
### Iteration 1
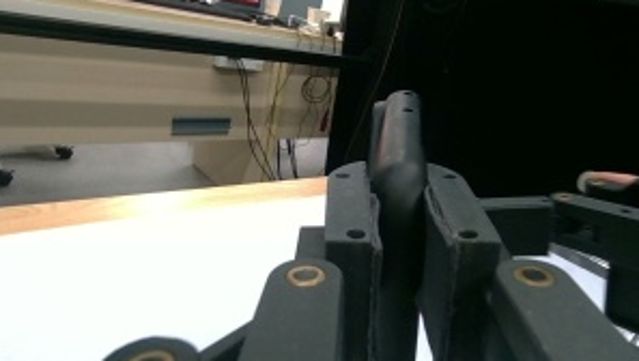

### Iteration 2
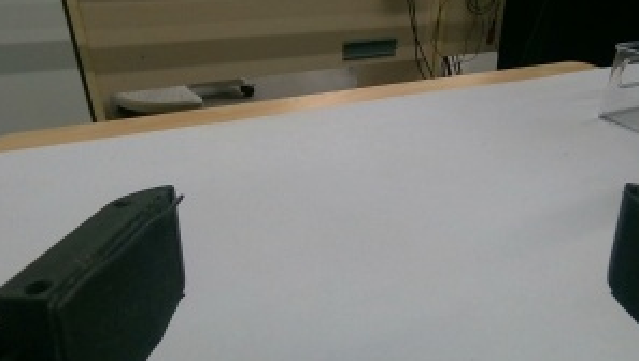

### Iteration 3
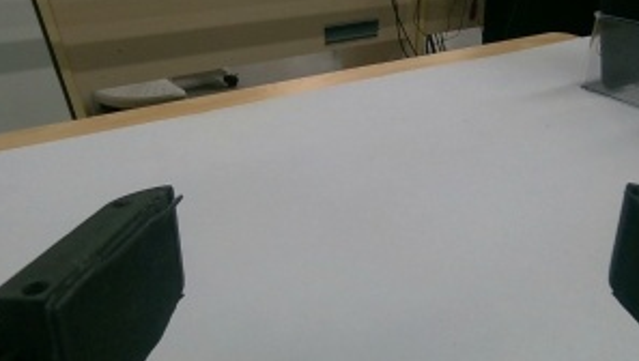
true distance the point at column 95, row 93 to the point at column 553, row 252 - 1.41 m.
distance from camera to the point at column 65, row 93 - 1.32 m.
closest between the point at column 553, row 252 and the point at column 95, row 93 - The point at column 553, row 252.
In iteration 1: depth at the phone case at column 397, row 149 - 0.11 m.
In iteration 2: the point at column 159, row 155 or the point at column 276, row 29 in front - The point at column 159, row 155.
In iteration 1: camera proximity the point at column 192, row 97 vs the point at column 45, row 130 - The point at column 45, row 130.
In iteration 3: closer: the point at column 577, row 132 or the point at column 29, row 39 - The point at column 577, row 132.
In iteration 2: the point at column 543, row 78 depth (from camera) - 0.58 m.
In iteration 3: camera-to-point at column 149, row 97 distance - 1.89 m.
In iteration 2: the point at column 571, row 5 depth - 1.40 m.
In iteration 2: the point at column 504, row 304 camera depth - 0.24 m.
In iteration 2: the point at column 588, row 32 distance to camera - 1.44 m.
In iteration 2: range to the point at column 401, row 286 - 0.25 m.
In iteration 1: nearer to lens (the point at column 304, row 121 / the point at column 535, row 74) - The point at column 535, row 74.
